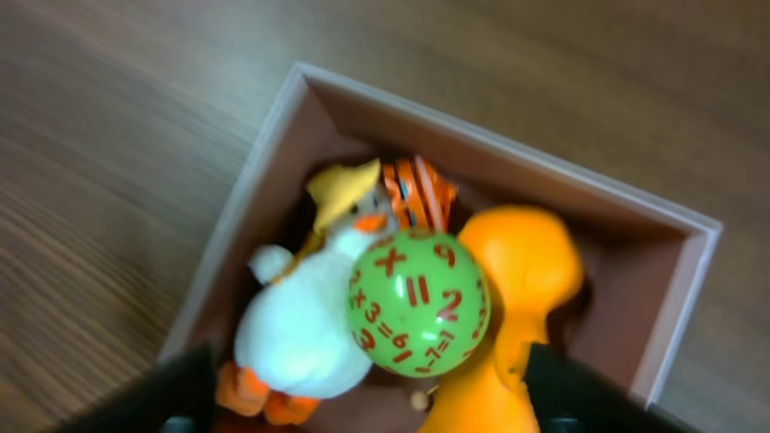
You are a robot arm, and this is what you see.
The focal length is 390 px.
Q1. In photo terms, if a rope tied to the duck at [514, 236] is pulled rightwards, does the duck move toward the centre or away from the centre?
A1. away from the centre

Q2. Within the frame, could more equal-width items be lined up side by side to the right of the duck than to its left?
A2. no

